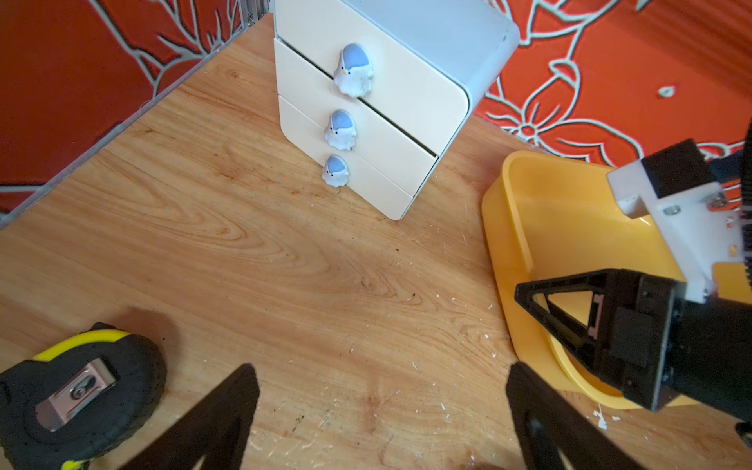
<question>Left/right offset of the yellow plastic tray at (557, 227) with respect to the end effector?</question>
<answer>right: 24.4 centimeters</answer>
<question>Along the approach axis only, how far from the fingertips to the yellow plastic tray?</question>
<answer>approx. 25.9 centimeters</answer>
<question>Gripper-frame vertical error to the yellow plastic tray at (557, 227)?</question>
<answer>down: 7.4 centimeters</answer>
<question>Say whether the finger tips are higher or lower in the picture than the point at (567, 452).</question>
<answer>higher</answer>
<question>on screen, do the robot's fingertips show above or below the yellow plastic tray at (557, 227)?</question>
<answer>below</answer>
